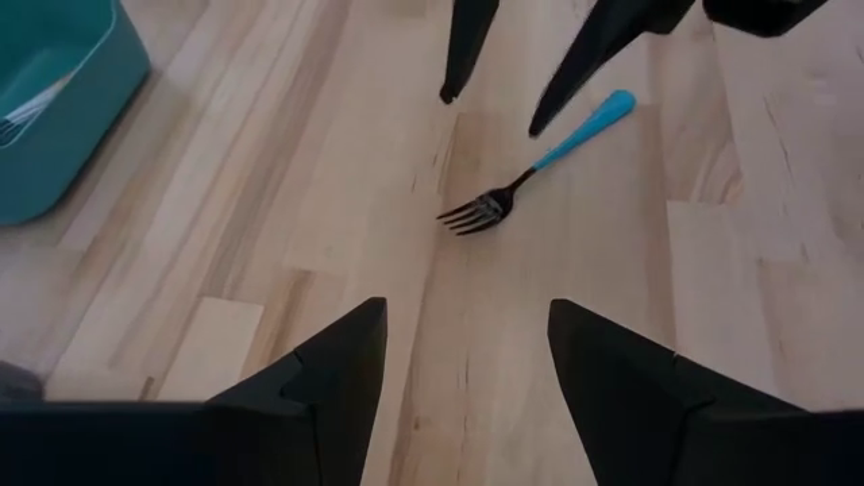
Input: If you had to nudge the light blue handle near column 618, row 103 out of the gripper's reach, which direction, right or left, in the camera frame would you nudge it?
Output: right
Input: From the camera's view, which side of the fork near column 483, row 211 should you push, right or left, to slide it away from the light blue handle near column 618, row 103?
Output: right
